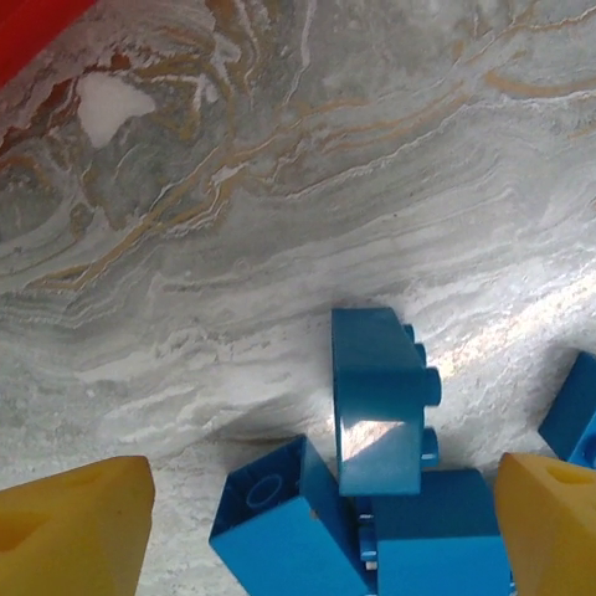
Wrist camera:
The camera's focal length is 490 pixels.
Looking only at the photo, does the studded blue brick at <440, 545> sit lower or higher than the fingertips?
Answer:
In the photo, the studded blue brick at <440, 545> appears lower than the fingertips.
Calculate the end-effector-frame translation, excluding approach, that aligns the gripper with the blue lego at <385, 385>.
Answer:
1.4 centimeters right and 0.9 centimeters up, then it's aligned.
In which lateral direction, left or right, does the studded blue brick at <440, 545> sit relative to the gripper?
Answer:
Right!
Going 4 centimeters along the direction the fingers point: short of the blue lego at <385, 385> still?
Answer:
no
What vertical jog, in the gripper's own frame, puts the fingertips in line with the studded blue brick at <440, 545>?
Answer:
The gripper's vertical error to the studded blue brick at <440, 545>, expressed in its own frame, is 5.1 centimeters down.
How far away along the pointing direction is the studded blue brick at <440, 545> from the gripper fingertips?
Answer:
About 2.5 centimeters, forward only.
